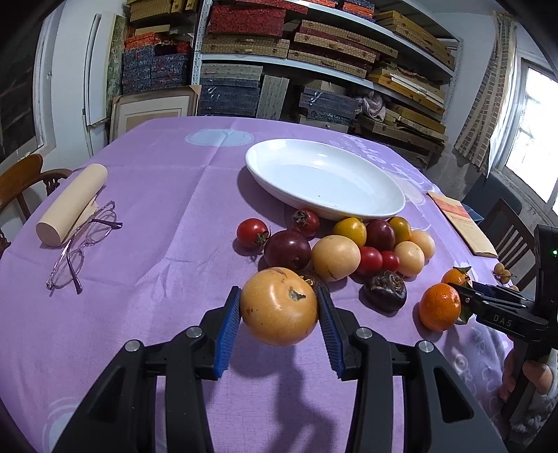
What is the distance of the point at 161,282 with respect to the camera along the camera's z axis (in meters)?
0.163

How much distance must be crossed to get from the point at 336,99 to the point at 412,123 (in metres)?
0.586

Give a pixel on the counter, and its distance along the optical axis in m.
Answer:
[157, 244], 0.193 m

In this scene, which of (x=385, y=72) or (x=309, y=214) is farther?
(x=385, y=72)

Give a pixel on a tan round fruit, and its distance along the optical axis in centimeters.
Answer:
(279, 310), 9.7 centimeters

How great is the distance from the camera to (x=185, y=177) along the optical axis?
0.970 feet

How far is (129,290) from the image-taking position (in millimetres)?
148

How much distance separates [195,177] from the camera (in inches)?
11.79

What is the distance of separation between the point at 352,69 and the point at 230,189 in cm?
136.1

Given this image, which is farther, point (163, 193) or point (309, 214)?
point (163, 193)

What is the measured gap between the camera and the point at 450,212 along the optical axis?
15.29 inches

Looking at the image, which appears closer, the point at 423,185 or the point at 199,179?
the point at 199,179

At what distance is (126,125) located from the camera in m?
1.003

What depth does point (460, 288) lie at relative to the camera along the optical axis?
171 millimetres

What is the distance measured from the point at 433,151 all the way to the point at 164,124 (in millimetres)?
1800

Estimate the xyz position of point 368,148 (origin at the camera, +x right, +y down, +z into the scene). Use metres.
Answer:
(0.289, -0.293, 0.625)

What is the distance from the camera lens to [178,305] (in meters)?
0.152

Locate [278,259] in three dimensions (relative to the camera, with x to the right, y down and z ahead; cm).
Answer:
(-0.1, 1.8, 17.6)

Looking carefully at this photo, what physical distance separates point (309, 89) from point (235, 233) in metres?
1.344
